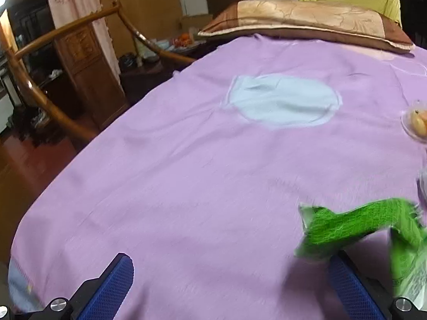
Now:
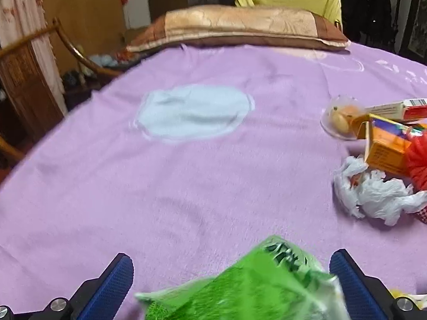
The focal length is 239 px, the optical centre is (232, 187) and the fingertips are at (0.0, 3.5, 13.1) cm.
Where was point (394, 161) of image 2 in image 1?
out of view
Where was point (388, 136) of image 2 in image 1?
out of view
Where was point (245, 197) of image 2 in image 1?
[348, 184]
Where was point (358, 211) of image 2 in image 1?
out of view
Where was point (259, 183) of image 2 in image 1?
[358, 173]
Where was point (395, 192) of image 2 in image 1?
out of view
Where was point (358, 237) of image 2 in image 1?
out of view
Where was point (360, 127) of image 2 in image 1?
out of view
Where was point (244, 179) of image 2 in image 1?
[345, 168]
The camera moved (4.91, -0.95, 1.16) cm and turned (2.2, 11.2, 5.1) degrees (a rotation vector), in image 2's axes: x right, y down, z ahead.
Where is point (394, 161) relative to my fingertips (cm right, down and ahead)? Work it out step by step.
Same point in image 1: out of view, so can't triangulate
Depth by eye ≈ 16.1 cm
Right of the camera ≈ 13.2 cm
Down from the camera ≈ -2.1 cm
From the fingertips = (right, down, depth) − fingertips = (13.2, -2.1, 16.1) − (0.0, 3.5, 13.1) = (13.2, -5.6, 3.0) cm
Is that point where the fingertips would close? no
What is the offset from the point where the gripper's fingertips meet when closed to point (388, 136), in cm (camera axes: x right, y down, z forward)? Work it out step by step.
Same point in image 1: out of view, so can't triangulate
Depth by eye ≈ 16.0 cm
Right of the camera ≈ 12.7 cm
Down from the camera ≈ -4.1 cm
From the fingertips = (right, down, depth) − fingertips = (12.7, -4.1, 16.0) − (0.0, 3.5, 13.1) = (12.7, -7.6, 2.9) cm
Is that point where the fingertips would close? no
